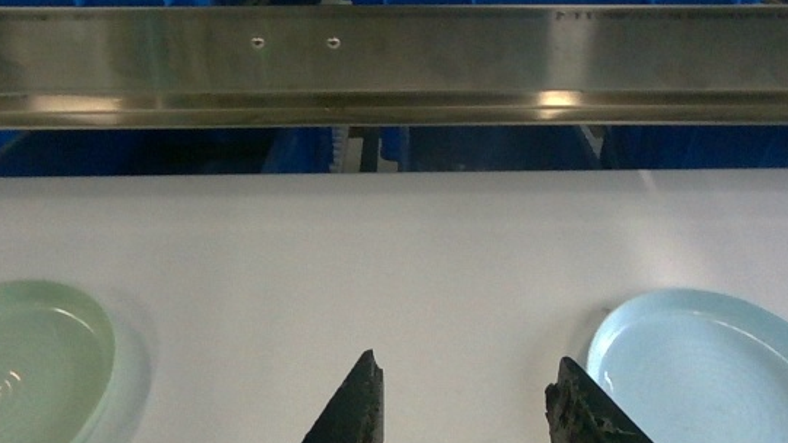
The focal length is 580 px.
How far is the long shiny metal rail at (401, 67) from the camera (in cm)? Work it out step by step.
Actual size ≈ 8.9 cm
Opposite edges: (401, 6), (402, 124)
Apparent size = √((402 − 401)² + (124 − 6)²) = 118 px
Distance = focal length × actual size ÷ apparent size = 580 × 8.9 ÷ 118 = 43.7 cm
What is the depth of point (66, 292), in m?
0.439
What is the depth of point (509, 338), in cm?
44.6
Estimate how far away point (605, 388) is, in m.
0.405
